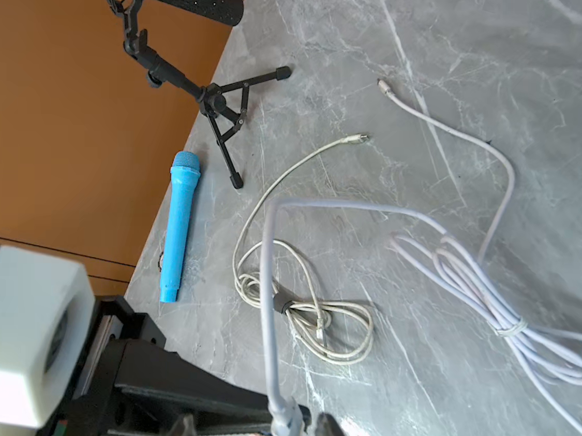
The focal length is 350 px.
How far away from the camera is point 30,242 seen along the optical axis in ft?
1.82

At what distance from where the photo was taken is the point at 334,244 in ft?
1.29

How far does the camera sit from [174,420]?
13.7cm

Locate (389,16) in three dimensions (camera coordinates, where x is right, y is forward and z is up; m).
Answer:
(0.113, 0.437, 0.221)

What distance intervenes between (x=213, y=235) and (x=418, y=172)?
30.6 cm

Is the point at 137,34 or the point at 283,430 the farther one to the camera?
the point at 137,34

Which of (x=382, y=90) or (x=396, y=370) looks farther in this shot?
(x=382, y=90)

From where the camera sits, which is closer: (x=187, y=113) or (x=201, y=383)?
(x=201, y=383)

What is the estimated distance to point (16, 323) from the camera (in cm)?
7.3

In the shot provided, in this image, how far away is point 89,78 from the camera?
0.56 m

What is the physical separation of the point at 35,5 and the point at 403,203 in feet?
1.89

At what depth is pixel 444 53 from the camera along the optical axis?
0.38m

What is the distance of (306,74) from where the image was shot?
0.50 meters

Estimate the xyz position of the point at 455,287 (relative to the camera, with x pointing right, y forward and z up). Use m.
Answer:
(0.137, 0.309, -0.056)

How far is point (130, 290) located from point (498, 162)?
616 mm

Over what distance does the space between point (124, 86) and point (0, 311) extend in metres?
0.62

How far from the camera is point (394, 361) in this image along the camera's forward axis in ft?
1.06

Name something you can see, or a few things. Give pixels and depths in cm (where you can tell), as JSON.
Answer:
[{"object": "plug", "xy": [285, 423], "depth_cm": 13.4}, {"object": "beige cable coil", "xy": [308, 307]}]
